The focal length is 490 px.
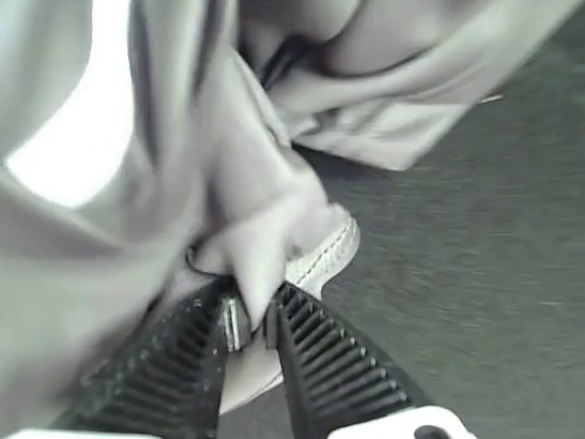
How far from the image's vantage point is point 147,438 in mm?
86

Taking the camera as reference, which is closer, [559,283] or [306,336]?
[306,336]

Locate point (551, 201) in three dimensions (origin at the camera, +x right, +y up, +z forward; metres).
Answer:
(0.090, 0.006, 0.168)

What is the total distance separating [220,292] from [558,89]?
0.118 metres

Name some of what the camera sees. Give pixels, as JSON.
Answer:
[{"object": "grey shirt", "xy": [237, 185]}]

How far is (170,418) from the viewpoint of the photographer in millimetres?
97

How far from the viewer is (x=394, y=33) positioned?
10.1 centimetres

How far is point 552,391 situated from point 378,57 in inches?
7.56

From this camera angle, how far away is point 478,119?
0.148 meters

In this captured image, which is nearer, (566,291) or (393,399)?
(393,399)

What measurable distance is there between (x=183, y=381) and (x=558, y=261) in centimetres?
14.6

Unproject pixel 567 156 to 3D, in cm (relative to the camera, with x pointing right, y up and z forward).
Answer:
(9.0, 2.1, 16.0)

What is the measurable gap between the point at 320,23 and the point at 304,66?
1.9 cm

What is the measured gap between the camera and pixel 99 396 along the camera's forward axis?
0.323ft

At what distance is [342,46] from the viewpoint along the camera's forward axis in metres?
0.105

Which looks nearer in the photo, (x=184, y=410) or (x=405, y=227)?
(x=184, y=410)

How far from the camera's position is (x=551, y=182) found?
0.164 metres

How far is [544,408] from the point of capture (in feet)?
0.748
